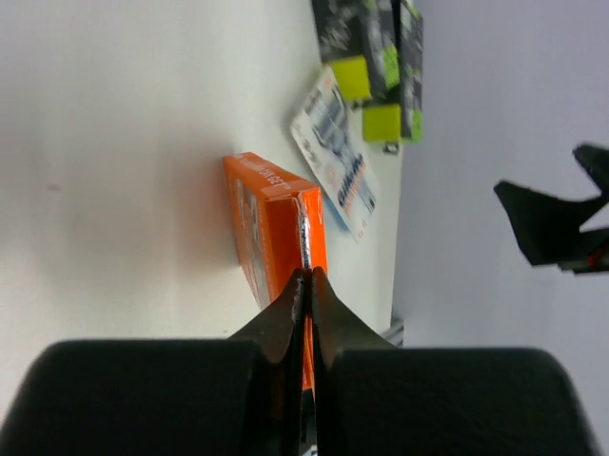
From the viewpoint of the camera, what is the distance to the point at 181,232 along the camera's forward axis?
0.278 metres

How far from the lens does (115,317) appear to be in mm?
239

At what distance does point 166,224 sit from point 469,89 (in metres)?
0.610

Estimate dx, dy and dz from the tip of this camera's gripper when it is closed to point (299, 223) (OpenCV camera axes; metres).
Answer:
(-0.003, -0.021, 0.012)

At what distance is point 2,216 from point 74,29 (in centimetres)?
11.0

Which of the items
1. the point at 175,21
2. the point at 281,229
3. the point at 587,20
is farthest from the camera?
the point at 587,20

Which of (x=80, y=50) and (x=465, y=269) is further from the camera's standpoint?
(x=465, y=269)

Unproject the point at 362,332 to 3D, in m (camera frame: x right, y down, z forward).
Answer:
(0.012, 0.023, 0.084)

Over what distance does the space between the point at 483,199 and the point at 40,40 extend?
25.39 inches

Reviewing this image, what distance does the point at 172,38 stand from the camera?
260 mm

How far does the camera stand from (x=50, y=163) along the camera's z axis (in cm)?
20.2

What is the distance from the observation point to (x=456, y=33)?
677 mm

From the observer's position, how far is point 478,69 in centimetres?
65.7

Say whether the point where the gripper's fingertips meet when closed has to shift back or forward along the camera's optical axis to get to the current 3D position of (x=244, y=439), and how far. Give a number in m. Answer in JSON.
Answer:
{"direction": "back", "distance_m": 0.114}

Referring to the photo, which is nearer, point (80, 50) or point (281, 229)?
point (281, 229)

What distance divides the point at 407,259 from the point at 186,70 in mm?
566

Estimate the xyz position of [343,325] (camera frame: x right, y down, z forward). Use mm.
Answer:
(8, 23, 88)

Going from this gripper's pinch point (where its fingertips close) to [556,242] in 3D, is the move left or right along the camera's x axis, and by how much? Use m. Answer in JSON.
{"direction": "right", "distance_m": 0.224}

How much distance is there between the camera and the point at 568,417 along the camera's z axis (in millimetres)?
30

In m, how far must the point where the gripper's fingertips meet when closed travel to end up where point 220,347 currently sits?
0.115

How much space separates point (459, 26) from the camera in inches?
26.52

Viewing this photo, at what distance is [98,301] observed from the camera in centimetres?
23.0

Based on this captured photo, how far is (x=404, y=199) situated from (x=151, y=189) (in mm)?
558

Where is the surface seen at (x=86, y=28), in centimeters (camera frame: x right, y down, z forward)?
(-12.9, -11.6, 21.2)

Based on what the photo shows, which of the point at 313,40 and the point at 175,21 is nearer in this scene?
the point at 175,21

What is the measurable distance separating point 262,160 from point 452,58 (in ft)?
1.888

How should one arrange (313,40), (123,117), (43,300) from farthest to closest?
1. (313,40)
2. (123,117)
3. (43,300)
